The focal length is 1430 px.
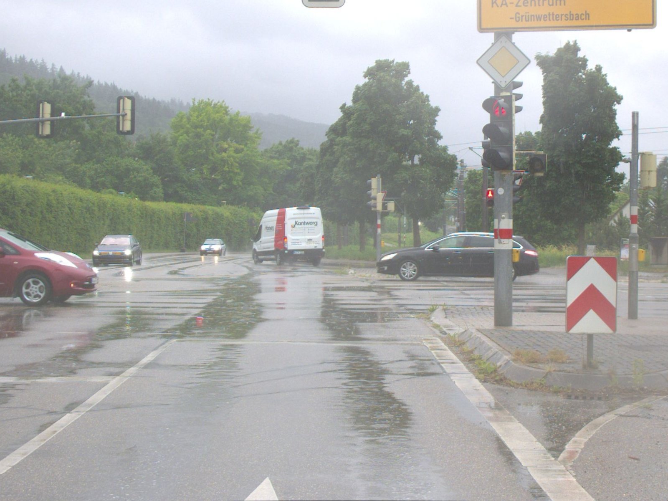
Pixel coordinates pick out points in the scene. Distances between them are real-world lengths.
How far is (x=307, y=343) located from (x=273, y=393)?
15.0ft

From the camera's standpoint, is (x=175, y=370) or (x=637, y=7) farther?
(x=637, y=7)

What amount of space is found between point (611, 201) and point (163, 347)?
44236mm

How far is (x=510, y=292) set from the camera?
14041mm

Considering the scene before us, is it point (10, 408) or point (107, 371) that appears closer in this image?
point (10, 408)

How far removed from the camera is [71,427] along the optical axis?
1075cm

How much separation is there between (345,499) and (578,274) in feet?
21.2

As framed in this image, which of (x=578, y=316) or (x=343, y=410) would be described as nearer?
(x=343, y=410)

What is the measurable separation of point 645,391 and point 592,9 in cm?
881

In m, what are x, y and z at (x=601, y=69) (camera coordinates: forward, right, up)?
(57.51, 10.76, 7.25)

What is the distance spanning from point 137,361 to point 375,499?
802cm

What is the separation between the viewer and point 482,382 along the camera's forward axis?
14.0m

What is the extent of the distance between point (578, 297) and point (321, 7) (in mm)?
8557

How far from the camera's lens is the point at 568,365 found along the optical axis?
14.1m

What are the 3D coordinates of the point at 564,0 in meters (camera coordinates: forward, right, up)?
(20.90, 3.37, 3.63)

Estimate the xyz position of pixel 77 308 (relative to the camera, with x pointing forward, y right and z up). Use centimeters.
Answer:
(2551, -456, -102)

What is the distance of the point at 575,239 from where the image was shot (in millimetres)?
14000

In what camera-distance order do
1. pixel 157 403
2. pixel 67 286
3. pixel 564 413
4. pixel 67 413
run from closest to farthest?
pixel 67 413
pixel 157 403
pixel 564 413
pixel 67 286

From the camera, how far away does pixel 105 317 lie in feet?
76.0

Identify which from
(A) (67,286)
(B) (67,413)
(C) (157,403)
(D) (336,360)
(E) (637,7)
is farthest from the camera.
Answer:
(A) (67,286)

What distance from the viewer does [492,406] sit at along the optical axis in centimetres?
1394

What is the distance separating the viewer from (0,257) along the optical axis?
1075 inches

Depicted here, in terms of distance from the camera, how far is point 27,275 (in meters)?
27.6
